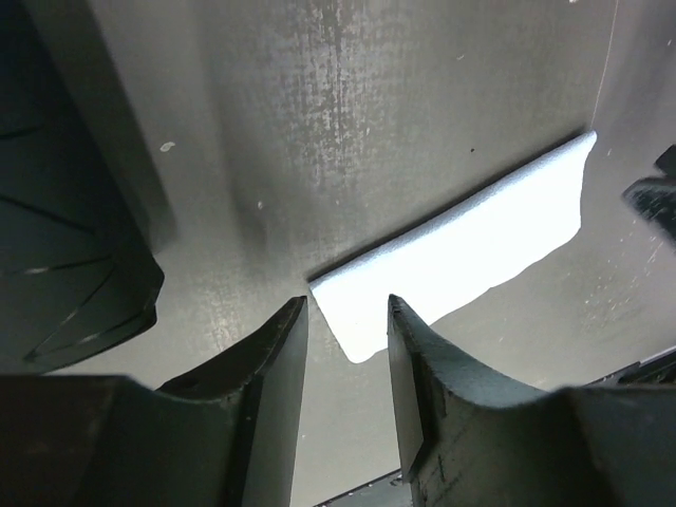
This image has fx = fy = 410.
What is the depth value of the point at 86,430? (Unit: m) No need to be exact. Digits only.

0.03

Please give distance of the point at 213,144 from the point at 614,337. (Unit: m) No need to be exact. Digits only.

0.36

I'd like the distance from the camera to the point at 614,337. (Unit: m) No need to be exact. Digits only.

0.34

